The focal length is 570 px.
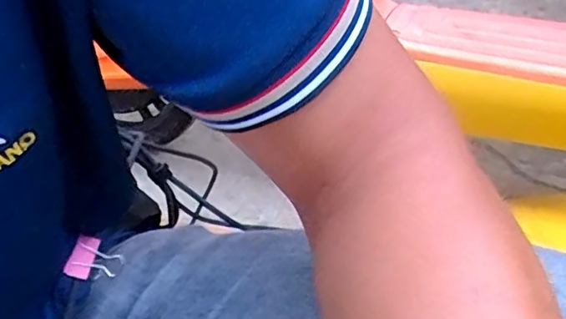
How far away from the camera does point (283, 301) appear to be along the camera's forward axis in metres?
0.283

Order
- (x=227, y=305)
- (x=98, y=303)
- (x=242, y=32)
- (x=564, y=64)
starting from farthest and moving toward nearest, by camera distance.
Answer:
(x=564, y=64) > (x=98, y=303) > (x=227, y=305) > (x=242, y=32)

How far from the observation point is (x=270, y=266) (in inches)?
11.83

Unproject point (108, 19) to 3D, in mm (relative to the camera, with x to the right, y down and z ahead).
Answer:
(-61, -49, 198)

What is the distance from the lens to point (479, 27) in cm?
81.7

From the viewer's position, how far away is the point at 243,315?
11.45 inches

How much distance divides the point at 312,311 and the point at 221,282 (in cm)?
6.3

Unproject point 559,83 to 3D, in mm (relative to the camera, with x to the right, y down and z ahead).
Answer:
(312, -86, 639)

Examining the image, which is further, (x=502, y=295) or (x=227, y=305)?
(x=227, y=305)

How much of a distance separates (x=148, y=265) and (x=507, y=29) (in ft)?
2.113

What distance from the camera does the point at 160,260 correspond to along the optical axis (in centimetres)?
34.9

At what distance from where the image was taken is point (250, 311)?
0.949 ft

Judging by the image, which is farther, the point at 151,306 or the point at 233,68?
the point at 151,306

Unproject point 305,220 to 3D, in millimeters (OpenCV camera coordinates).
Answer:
(9, 23, 213)

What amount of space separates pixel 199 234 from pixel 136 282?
0.053 m

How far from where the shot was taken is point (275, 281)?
29.2 cm

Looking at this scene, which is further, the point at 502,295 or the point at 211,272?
the point at 211,272

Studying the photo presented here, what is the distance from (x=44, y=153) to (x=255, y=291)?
0.442 feet

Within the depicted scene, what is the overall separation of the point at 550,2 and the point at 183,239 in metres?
1.327

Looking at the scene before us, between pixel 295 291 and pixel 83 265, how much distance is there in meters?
0.130

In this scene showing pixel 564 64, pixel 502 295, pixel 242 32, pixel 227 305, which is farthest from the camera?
pixel 564 64

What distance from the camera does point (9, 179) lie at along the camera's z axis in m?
0.199

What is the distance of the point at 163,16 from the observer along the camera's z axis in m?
0.200
